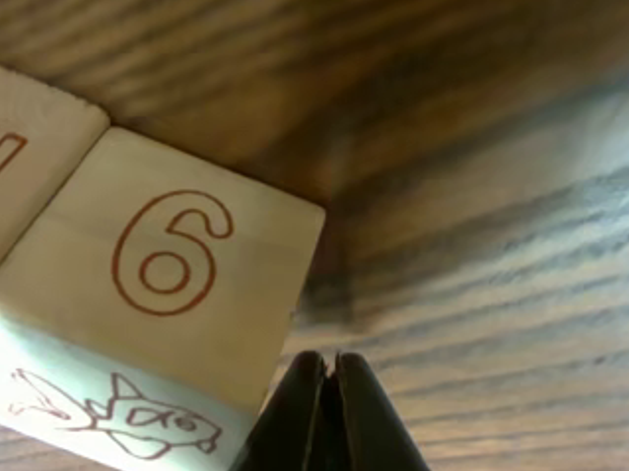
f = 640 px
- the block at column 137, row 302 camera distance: 7.3 cm
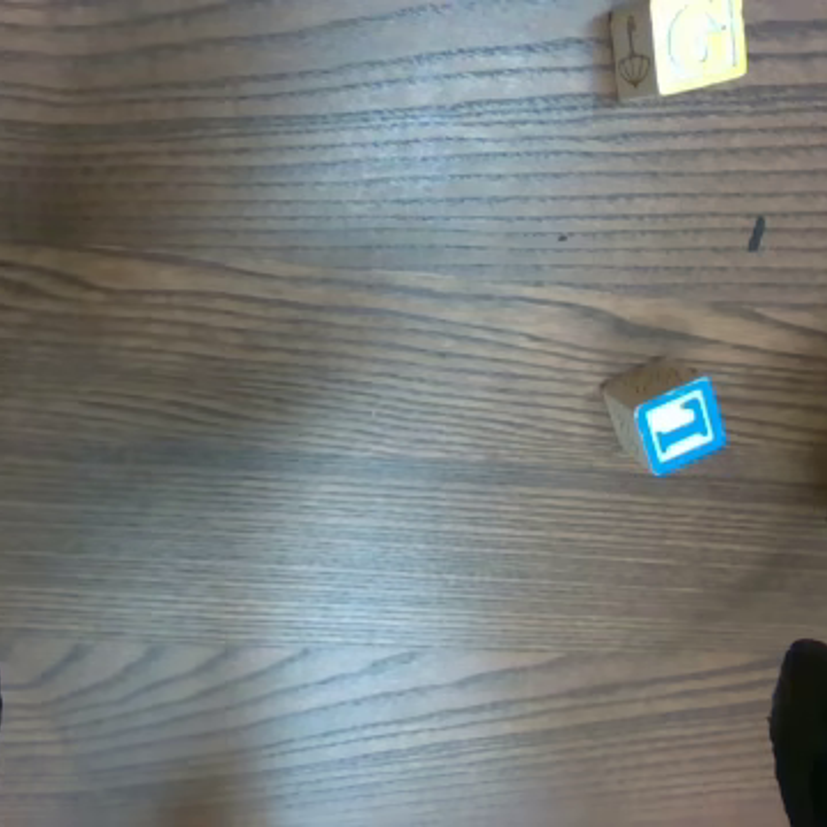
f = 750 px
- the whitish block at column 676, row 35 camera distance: 23.2 cm
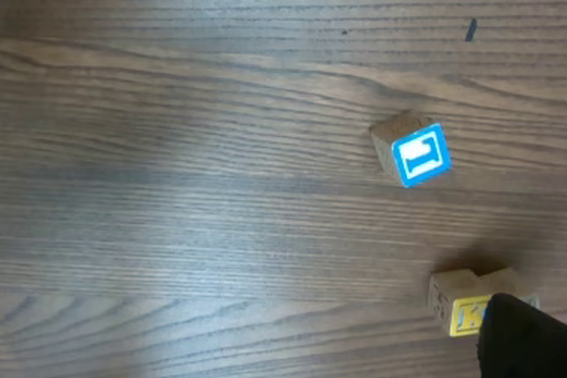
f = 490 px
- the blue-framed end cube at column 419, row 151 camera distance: 27.5 cm
